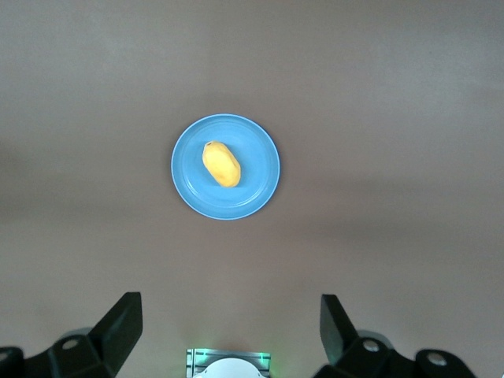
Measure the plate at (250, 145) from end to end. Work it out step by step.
Actual size ≈ 20.0 cm
Opposite edges: (171, 166), (279, 166)
Apparent size = 279 - 171 = 108 px
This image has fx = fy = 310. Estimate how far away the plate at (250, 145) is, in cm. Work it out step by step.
Distance from the camera = focal length * actual size / apparent size = 310 * 20.0 / 108 = 57.4 cm
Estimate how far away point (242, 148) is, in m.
0.561
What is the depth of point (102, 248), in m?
0.618
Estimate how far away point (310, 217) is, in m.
0.594
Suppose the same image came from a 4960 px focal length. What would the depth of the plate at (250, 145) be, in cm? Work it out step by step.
Distance from the camera = focal length * actual size / apparent size = 4960 * 20.0 / 108 = 918.5 cm
